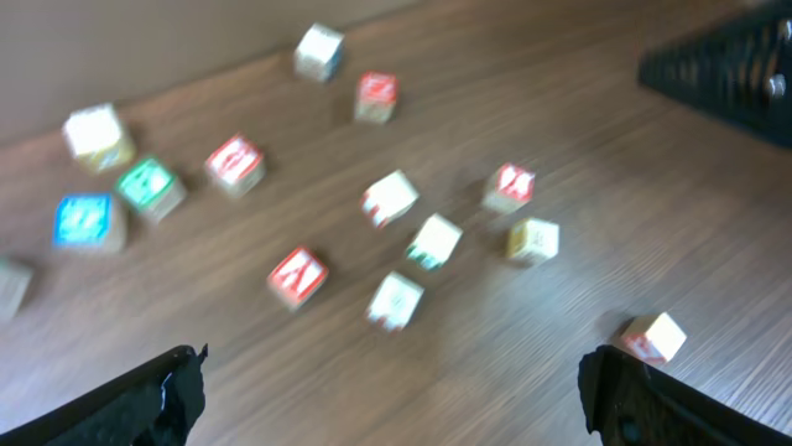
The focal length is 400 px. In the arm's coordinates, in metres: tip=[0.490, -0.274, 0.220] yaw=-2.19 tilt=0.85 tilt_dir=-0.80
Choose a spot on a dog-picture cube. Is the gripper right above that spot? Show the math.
Dog-picture cube: at (295, 279)
Spot straight below the gripper: (334, 375)
Gap right in the picture ≈ -0.033 m
Gap up in the picture ≈ 0.065 m
Picture right, in the arm's axes = (cos(yaw), sin(yaw)) = (cos(-2.19), sin(-2.19)) = (-0.580, -0.814)
Picture up, in the arm's axes = (-sin(yaw), cos(yaw)) = (0.814, -0.580)
Move = gap right × picture right + gap up × picture up = -0.033 × (-0.580, -0.814) + 0.065 × (0.814, -0.580) = (0.072, -0.011) m
New position = tip + move = (0.490, -0.274) + (0.072, -0.011) = (0.562, -0.285) m
Length of the move = √(0.072² + (-0.011)²) = 0.073 m
Lined up (within 0.02 m)? 0.073 ≥ 0.02, so no
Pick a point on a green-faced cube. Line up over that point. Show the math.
Green-faced cube: at (150, 187)
Spot straight below the gripper: (334, 375)
Gap right in the picture ≈ -0.143 m
Gap up in the picture ≈ 0.127 m
Picture right, in the arm's axes = (cos(yaw), sin(yaw)) = (cos(-2.19), sin(-2.19)) = (-0.580, -0.814)
Picture up, in the arm's axes = (-sin(yaw), cos(yaw)) = (0.814, -0.580)
Move = gap right × picture right + gap up × picture up = -0.143 × (-0.580, -0.814) + 0.127 × (0.814, -0.580) = (0.186, 0.043) m
New position = tip + move = (0.490, -0.274) + (0.186, 0.043) = (0.676, -0.231) m
Length of the move = √(0.186² + 0.043²) = 0.191 m
Lined up already (within 0.02 m)? 0.191 ≥ 0.02, so no
